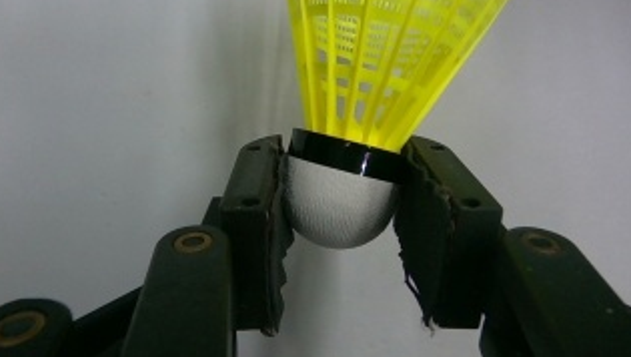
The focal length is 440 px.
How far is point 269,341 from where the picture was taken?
Close to 13.0 cm.
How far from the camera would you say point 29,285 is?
Approximately 12.2 cm.
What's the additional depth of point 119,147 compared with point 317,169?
Something like 4.9 cm.
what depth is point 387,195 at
The camera is 8.3 cm from point 387,195.
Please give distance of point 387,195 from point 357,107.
About 1.8 cm, straight-line.
